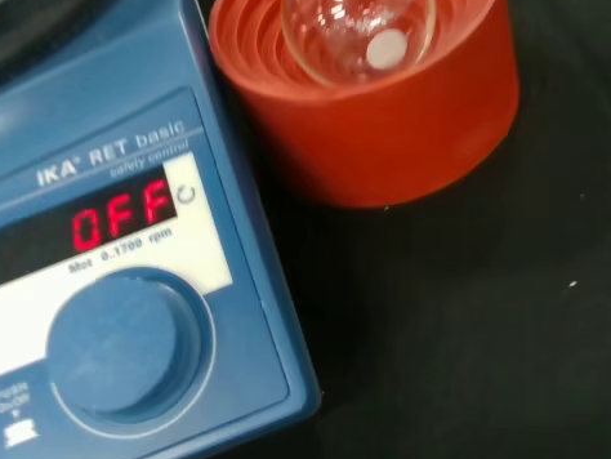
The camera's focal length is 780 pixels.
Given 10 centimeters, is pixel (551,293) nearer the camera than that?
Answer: no
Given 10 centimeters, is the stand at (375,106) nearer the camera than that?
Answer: no
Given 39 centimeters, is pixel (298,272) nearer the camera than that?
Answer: yes
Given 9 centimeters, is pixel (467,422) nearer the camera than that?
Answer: no
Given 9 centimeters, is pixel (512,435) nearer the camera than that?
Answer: no
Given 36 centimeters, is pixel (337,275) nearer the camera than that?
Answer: yes
